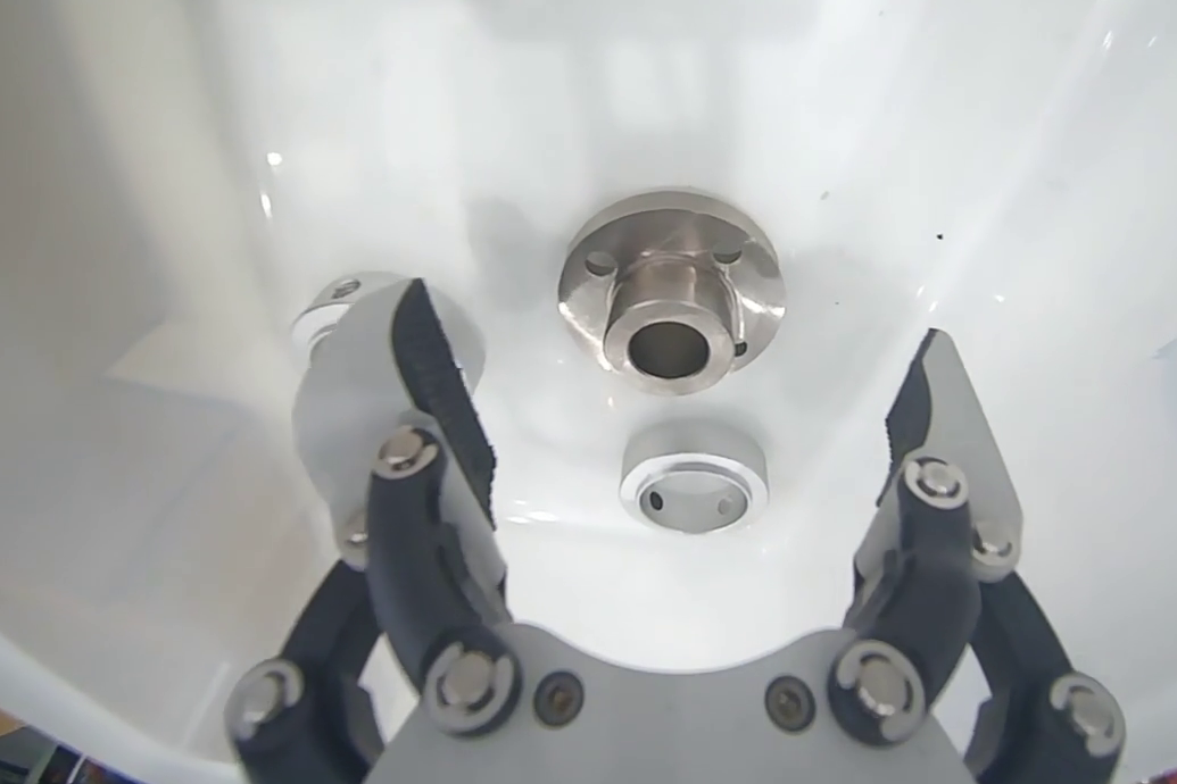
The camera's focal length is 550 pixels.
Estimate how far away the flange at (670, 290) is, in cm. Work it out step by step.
Actual span ≈ 4.8 cm
Opposite edges: (596, 357), (749, 219)
Span in the image = √((749 - 596)² + (357 - 219)²) = 206 px
Distance = focal length × actual span / span in the image = 550 × 4.8 / 206 = 12.8 cm
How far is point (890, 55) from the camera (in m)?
0.106
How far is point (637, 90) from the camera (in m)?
0.112
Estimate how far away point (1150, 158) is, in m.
0.115
